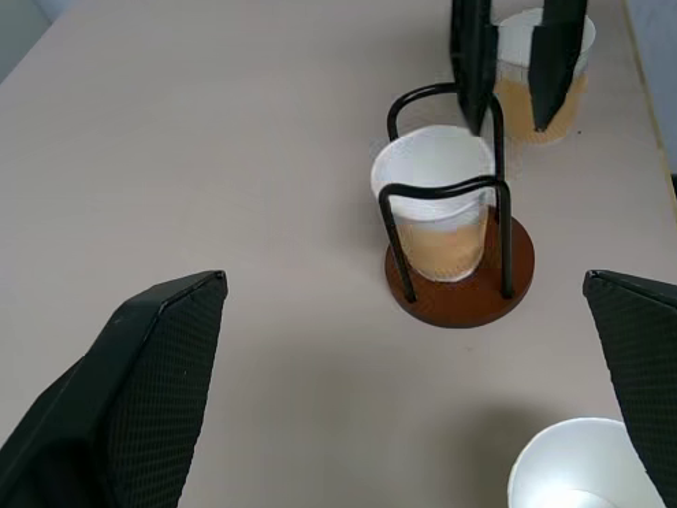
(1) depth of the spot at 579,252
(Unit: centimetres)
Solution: 35.7 centimetres
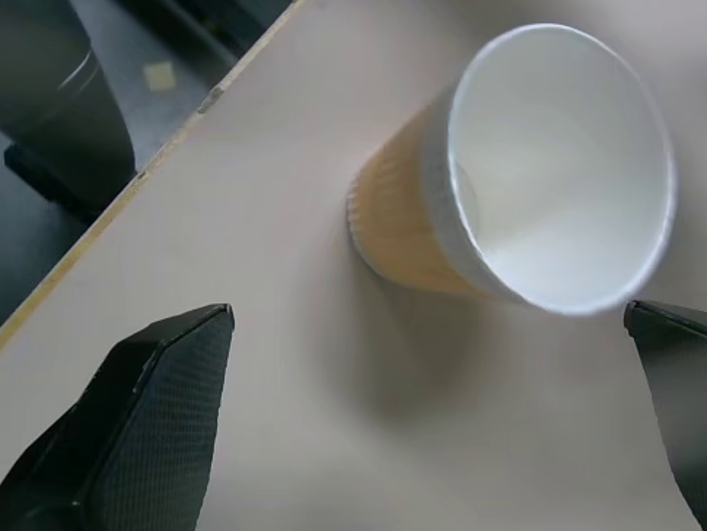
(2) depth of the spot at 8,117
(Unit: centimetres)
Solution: 39.2 centimetres
